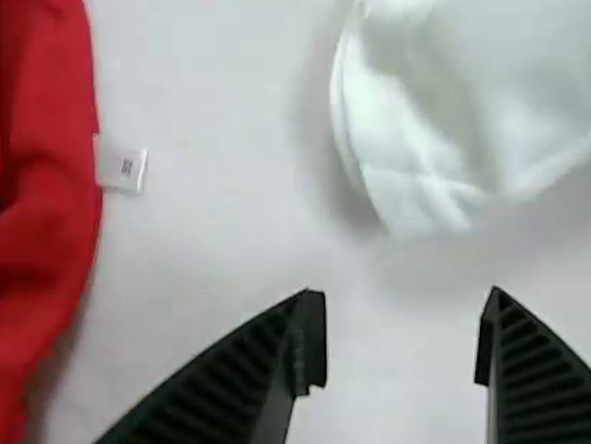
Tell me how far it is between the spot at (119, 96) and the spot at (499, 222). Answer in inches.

4.9 inches.

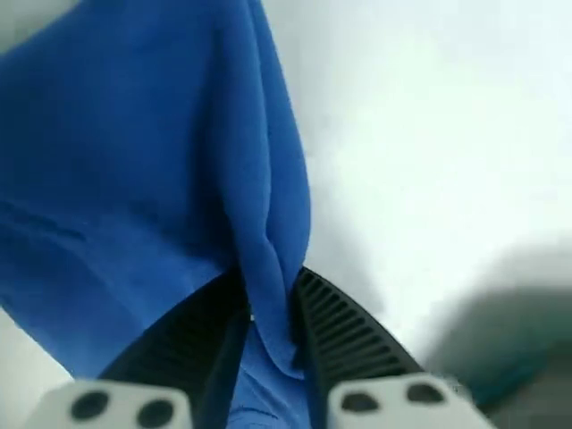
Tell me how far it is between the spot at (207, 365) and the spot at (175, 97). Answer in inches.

3.1 inches.

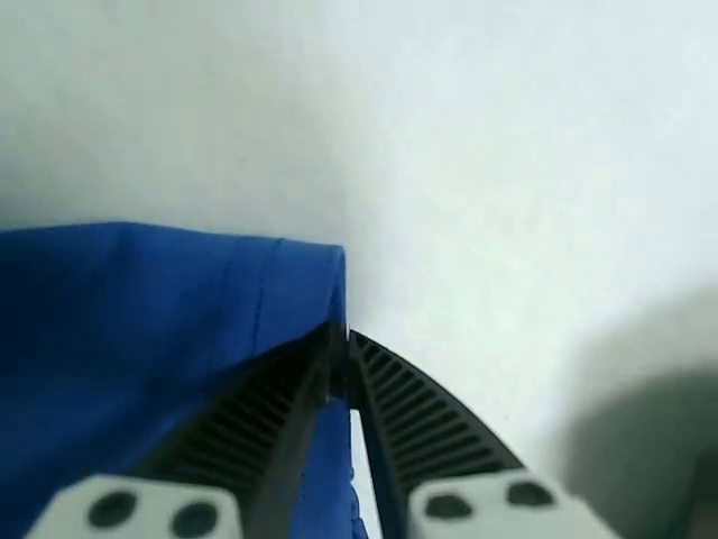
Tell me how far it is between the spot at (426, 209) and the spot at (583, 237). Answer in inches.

1.5 inches.

